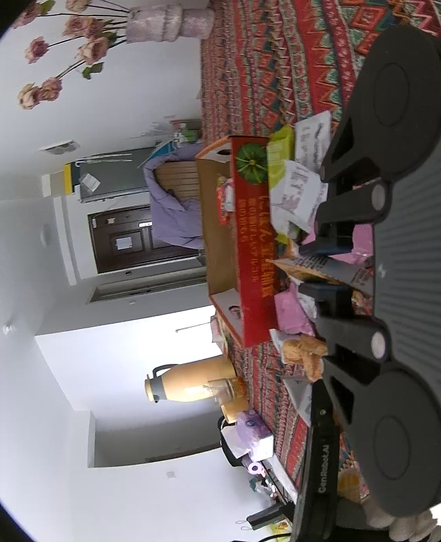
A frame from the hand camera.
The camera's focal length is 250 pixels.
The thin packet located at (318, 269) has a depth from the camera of 0.11 m.
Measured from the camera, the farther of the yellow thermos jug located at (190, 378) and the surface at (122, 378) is the surface at (122, 378).
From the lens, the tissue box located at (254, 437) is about 0.54 m away.
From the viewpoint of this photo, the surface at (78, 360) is 2.54 m away.
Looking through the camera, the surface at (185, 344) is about 3.03 m away.
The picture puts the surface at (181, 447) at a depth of 3.50 m.
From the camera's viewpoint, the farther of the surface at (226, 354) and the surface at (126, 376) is the surface at (126, 376).
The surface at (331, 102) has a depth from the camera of 0.21 m.
